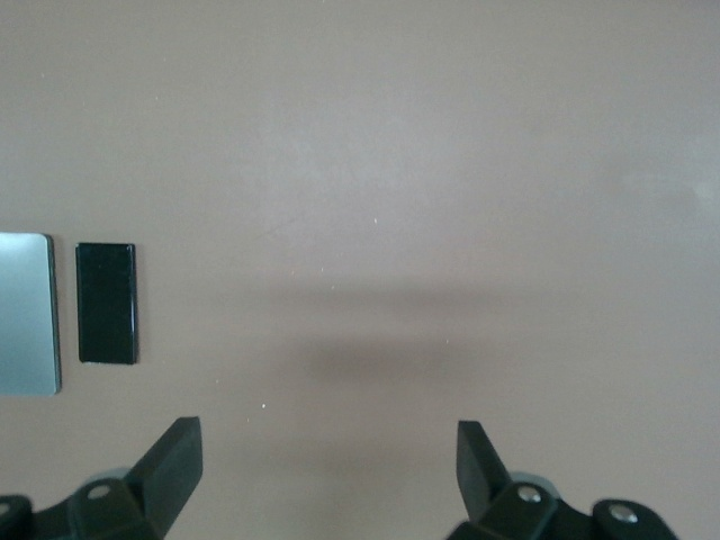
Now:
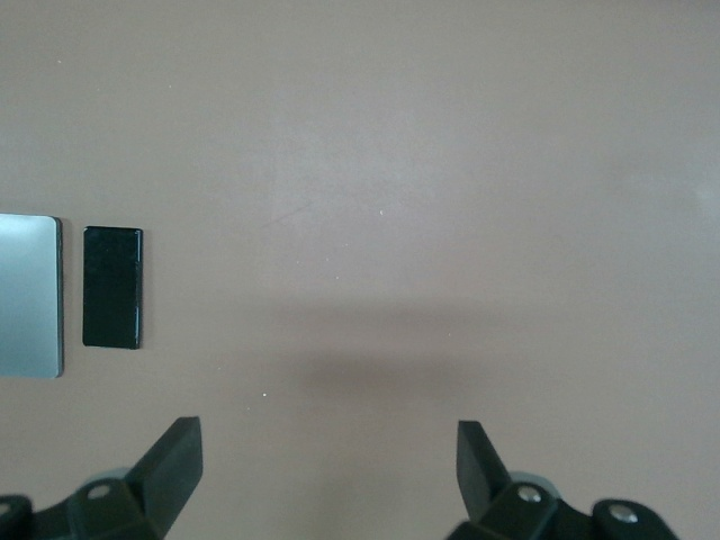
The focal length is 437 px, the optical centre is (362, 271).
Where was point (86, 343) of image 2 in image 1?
[82, 360]
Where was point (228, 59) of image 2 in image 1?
[215, 68]
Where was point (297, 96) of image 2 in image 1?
[286, 104]
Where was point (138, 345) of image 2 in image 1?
[135, 359]
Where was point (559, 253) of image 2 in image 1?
[557, 256]
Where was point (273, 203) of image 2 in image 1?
[266, 213]
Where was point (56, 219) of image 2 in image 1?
[47, 237]
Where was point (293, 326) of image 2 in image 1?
[290, 337]
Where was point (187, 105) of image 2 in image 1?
[174, 116]
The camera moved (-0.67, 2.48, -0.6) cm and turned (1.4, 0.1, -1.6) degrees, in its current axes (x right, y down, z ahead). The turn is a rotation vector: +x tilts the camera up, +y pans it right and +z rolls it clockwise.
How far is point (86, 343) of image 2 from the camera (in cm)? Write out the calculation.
Match in image 1: (82, 360)
Lens distortion: small
Without the rotation = (82, 360) rotated by (-1.4, -0.1, 1.6) degrees = (77, 363)
Parallax in y = 363 − 343 = 20 px
Pixels from centre = 363 − 271 = 92 px
Depth = (focal length × move down − pixels from centre × move ahead) ÷ parallax = (437 × 2.48 − 92 × (-0.6)) ÷ 20 = (1083.76 − (-55.2)) ÷ 20 = 1138.96 ÷ 20 = 56.9 cm
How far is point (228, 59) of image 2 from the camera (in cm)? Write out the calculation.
Match in image 1: (215, 68)
Lens distortion: small
Without the rotation = (215, 68) rotated by (-1.4, -0.1, 1.6) degrees = (221, 77)
Parallax in y = 77 − 59 = 18 px
Pixels from centre = 77 − 271 = -194 px
Depth = (focal length × move down − pixels from centre × move ahead) ÷ parallax = (437 × 2.48 − (-194) × (-0.6)) ÷ 18 = (1083.76 − 116.4) ÷ 18 = 967.36 ÷ 18 = 53.7 cm
